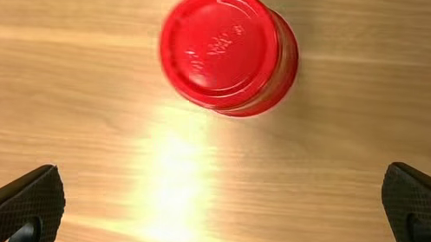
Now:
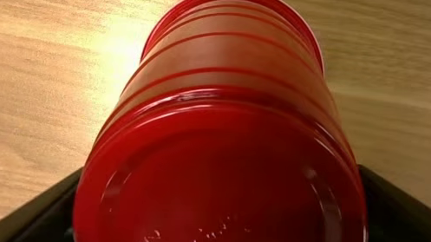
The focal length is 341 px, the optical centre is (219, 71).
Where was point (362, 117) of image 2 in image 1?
[328, 72]
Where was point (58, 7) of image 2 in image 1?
[136, 26]
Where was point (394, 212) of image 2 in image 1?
on the gripper
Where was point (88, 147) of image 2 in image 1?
[153, 114]
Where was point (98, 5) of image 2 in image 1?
[158, 22]
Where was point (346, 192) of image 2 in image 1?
moved
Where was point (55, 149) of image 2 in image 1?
[132, 118]
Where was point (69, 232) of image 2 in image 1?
on the gripper
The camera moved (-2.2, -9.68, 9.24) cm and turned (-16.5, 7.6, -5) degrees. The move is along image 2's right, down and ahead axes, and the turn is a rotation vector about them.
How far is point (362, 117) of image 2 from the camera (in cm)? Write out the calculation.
In image 1: (328, 72)
Lens distortion: small
With the camera's turn undone = (328, 72) rotated by (16.5, -7.6, 5) degrees = (287, -19)
Disparity in y = -19 − 117 = -136 px
Pixels from centre = -19 − 71 = -90 px
Depth = (focal length × move down − pixels from centre × move ahead) ÷ disparity = (341 × (-9.68) − (-90) × 9.24) ÷ (-136) = (-3300.88 − (-831.6)) ÷ (-136) = -2469.28 ÷ (-136) = 18.2 cm
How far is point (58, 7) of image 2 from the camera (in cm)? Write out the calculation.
In image 1: (136, 26)
Lens distortion: small
With the camera's turn undone = (136, 26) rotated by (16.5, -7.6, 5) degrees = (85, -96)
Disparity in y = -96 − 7 = -103 px
Pixels from centre = -96 − 71 = -167 px
Depth = (focal length × move down − pixels from centre × move ahead) ÷ disparity = (341 × (-9.68) − (-167) × 9.24) ÷ (-103) = (-3300.88 − (-1543.08)) ÷ (-103) = -1757.8 ÷ (-103) = 17.1 cm
